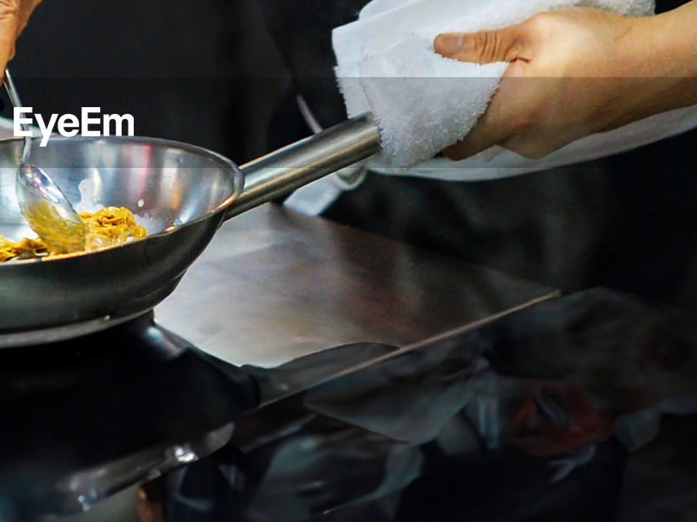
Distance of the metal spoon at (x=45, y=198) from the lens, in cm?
Close to 108.8 centimeters.
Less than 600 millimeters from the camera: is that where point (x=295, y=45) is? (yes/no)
No
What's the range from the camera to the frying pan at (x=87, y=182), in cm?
Its depth is about 114.4 centimeters.
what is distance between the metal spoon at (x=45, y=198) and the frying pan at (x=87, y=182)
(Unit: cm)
6.1 centimeters or so.
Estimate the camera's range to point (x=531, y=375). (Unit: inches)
Depth: 39.9 inches.
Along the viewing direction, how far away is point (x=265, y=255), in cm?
Point (x=265, y=255) sits about 115.9 centimeters away.
